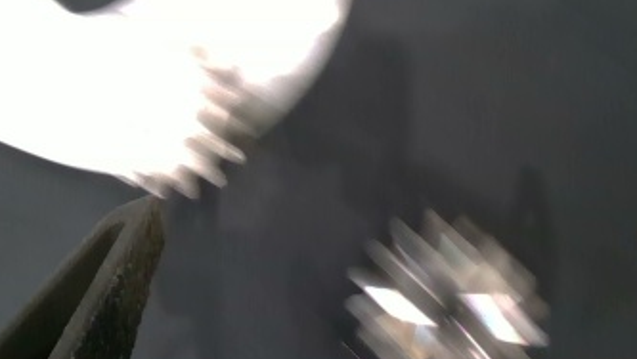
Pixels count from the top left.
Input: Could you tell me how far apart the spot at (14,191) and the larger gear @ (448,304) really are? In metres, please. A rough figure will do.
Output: 0.15 m
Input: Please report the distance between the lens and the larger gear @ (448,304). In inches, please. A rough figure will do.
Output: 8 in
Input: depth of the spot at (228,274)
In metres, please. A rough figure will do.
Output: 0.21 m
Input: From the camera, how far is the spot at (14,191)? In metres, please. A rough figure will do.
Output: 0.21 m
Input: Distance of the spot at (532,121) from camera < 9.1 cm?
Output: no
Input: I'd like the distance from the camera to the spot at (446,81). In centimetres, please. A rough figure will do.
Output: 20 cm
